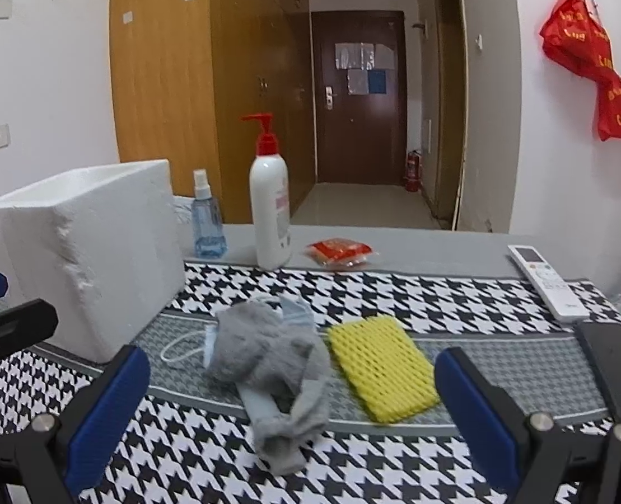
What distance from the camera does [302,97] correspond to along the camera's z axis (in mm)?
3117

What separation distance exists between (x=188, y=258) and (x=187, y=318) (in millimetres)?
156

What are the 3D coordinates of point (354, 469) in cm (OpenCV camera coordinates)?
(3.0, 14.2, 19.1)

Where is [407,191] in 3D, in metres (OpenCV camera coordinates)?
(1.059, -0.654, 3.605)

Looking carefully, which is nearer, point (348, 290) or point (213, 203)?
point (348, 290)

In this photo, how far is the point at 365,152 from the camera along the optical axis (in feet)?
12.384

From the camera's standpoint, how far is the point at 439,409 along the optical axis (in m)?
0.232

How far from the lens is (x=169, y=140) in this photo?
146.3cm

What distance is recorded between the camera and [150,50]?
128.1cm

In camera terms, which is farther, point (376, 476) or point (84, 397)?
point (376, 476)

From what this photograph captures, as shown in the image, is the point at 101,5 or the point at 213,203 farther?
the point at 101,5

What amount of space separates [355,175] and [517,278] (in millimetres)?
3626

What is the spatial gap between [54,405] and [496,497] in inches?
13.86

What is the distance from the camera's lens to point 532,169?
112.8 centimetres

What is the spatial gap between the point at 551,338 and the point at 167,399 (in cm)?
37.4

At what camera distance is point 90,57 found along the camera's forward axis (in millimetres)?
1185

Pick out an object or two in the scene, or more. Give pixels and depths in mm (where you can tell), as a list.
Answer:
- flat yellow foam-mesh sleeve (381, 367)
- crumpled grey knitted sock (275, 372): 228 mm
- bench (403, 250): 495 mm

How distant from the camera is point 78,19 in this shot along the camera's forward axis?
1.027 meters
